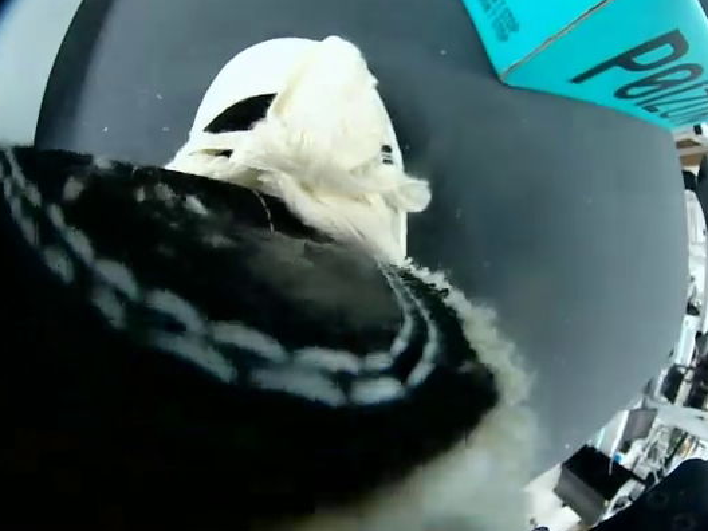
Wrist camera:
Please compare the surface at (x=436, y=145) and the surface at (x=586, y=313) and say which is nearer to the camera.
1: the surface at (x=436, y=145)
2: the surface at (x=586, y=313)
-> 1: the surface at (x=436, y=145)
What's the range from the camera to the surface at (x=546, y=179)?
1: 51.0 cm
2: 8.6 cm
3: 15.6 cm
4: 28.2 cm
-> 3: 15.6 cm
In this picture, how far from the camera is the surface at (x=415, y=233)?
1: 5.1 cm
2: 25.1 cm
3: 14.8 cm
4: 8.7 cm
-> 3: 14.8 cm
